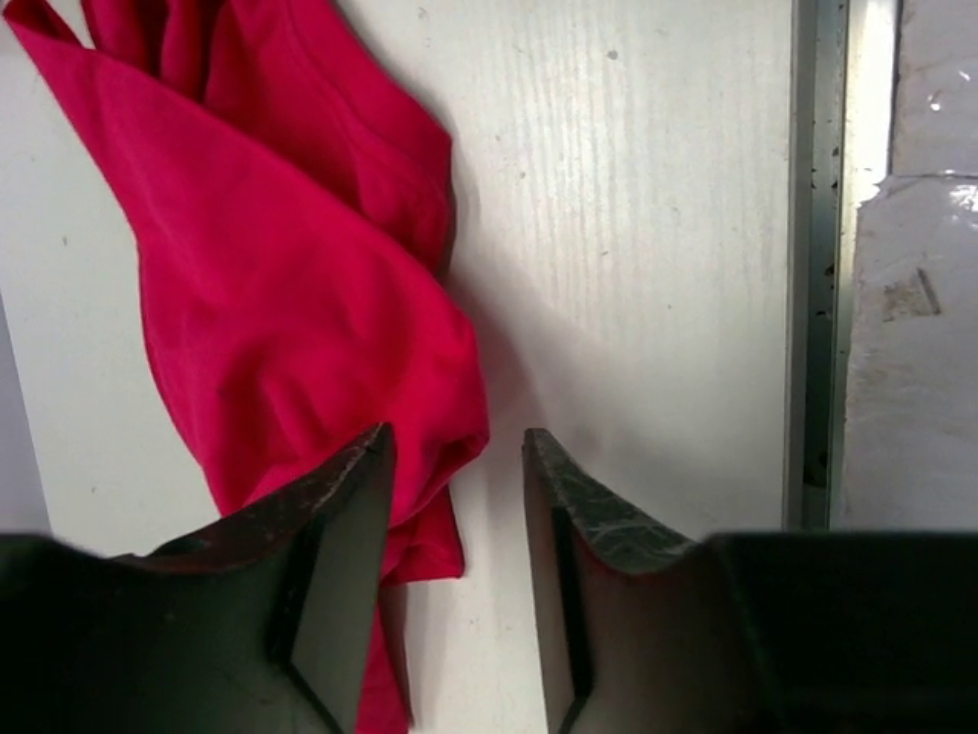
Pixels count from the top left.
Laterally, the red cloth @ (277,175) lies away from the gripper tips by 6 centimetres left.
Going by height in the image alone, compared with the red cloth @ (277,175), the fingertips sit lower.
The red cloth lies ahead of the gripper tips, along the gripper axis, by 10 centimetres.
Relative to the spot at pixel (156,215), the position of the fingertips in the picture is lower.
